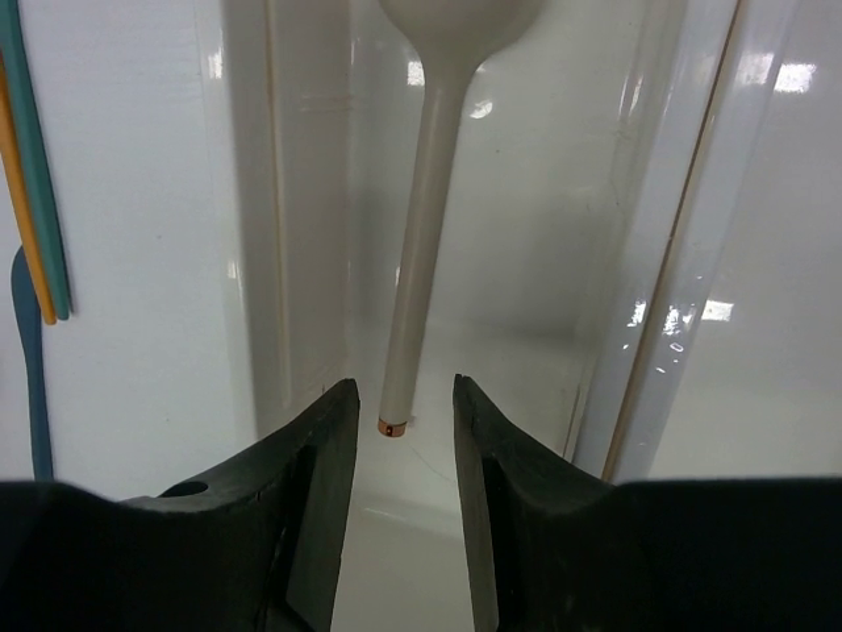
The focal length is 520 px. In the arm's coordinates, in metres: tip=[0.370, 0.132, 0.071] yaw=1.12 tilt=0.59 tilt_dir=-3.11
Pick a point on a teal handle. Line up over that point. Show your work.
Teal handle: at (24, 111)
Going straight down, the gripper lands at: (439, 340)
Offset right in the image: about -0.158 m
Offset up in the image: about 0.078 m
Image right, in the arm's axes = (cos(yaw), sin(yaw)) = (cos(1.12), sin(1.12)) = (0.436, 0.900)
Image up, in the arm's axes = (-sin(yaw), cos(yaw)) = (-0.900, 0.436)
Move = offset right * image right + offset up * image up = -0.158 * (0.436, 0.900) + 0.078 * (-0.900, 0.436) = (-0.139, -0.108) m
Goal = tip + move = (0.370, 0.132) + (-0.139, -0.108) = (0.231, 0.024) m
Distance to move = sqrt((-0.139)^2 + (-0.108)^2) = 0.176 m
Lined up to begin with (within 0.02 m)? 0.176 >= 0.02, so no
